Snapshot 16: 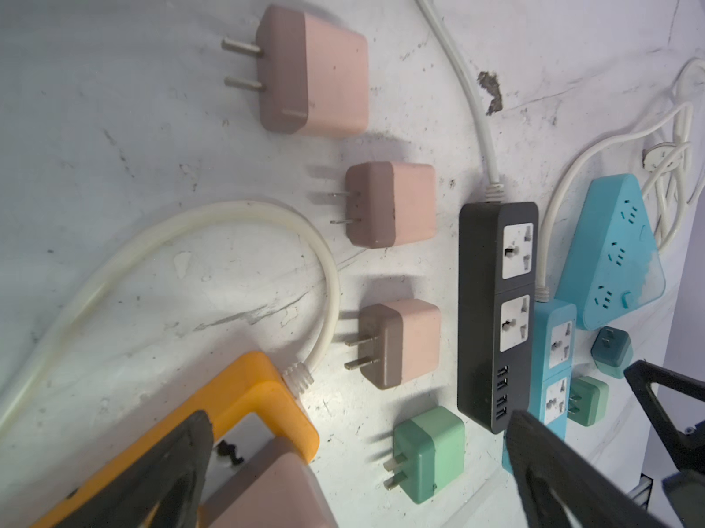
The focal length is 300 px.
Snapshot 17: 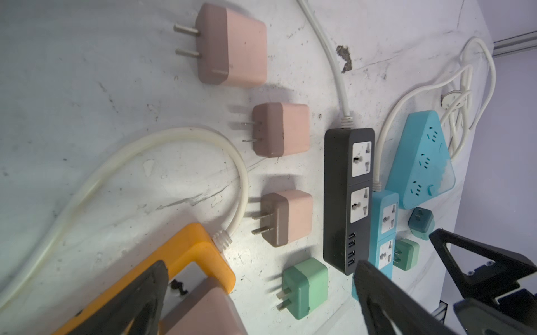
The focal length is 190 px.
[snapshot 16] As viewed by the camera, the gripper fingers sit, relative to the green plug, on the left.
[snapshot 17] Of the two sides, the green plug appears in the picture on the right.
